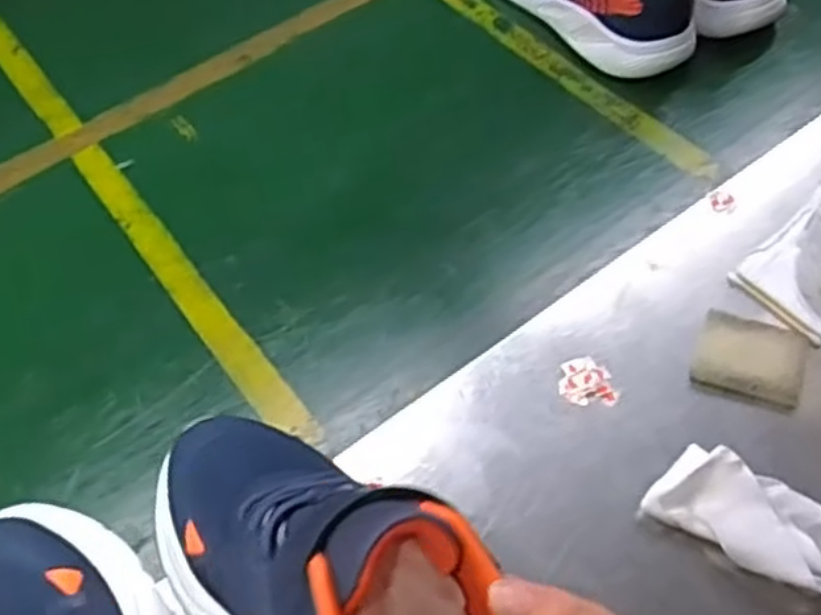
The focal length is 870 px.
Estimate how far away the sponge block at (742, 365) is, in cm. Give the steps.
Endpoints: (696, 344), (804, 374)
Real size ≈ 6.6 cm
Apparent size = √((804 − 696)² + (374 − 344)²) = 112 px
Depth = focal length × real size / apparent size = 870 × 6.6 / 112 = 51.3 cm
